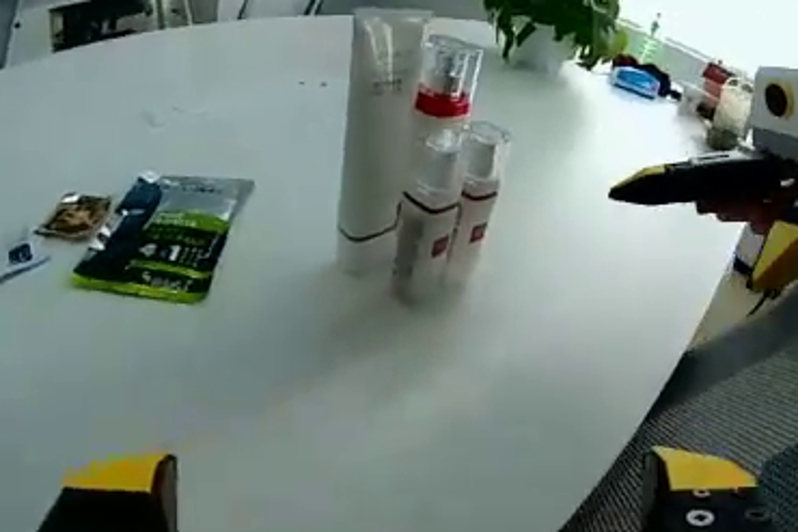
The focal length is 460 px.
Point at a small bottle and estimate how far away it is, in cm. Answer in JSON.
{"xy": [428, 220], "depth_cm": 27.3}
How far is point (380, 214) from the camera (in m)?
0.310
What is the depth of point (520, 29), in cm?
94.7
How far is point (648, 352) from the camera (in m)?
0.317
